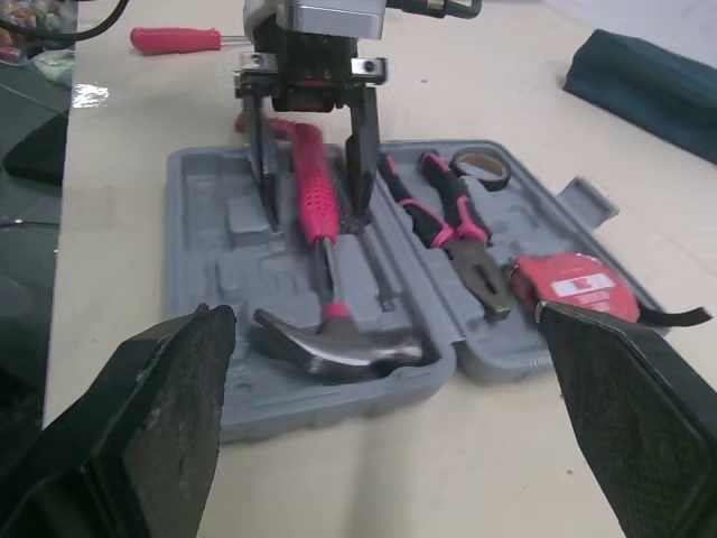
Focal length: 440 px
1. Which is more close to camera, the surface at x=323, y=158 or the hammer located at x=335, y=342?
The hammer located at x=335, y=342
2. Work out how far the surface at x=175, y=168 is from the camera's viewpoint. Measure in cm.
~26.6 centimetres
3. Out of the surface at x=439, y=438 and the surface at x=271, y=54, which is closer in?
The surface at x=439, y=438
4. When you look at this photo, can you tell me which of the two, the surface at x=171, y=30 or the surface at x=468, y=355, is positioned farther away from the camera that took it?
The surface at x=171, y=30
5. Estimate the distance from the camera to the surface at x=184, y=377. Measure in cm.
~7.1 centimetres
